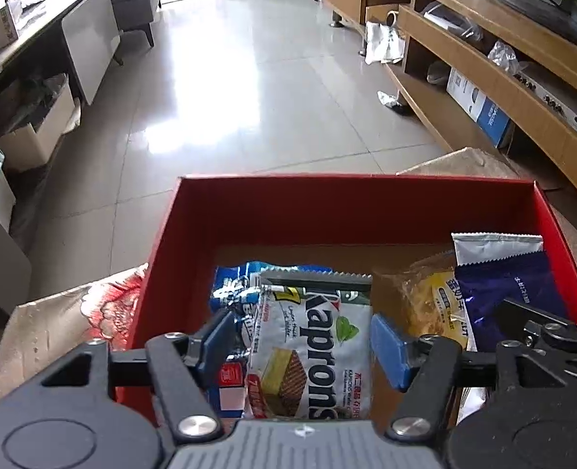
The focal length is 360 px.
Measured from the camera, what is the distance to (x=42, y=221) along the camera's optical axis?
2.248ft

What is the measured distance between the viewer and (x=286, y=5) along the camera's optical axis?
64.38 inches

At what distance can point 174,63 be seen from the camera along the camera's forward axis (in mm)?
1184

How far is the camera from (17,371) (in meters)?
0.218

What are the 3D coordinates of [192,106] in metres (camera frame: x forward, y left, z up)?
(0.957, 0.273, 0.358)

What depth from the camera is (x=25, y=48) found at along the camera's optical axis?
475mm

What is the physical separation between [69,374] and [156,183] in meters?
0.729

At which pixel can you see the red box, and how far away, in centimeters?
[350, 207], 25.6 centimeters

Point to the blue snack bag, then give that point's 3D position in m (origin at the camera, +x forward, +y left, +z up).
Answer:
(235, 290), at (0.185, 0.028, -0.029)

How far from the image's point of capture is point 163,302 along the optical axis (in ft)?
0.686

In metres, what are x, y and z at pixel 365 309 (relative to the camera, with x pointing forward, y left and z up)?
(0.167, -0.036, -0.036)

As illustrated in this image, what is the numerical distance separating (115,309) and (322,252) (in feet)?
0.551

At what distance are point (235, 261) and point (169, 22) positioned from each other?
1798mm

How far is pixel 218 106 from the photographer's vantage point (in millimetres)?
949

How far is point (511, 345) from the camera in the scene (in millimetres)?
88

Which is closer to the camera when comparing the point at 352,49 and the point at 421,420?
the point at 421,420

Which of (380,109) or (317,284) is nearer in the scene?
(317,284)

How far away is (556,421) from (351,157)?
0.758 m

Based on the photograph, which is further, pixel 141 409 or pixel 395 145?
pixel 395 145
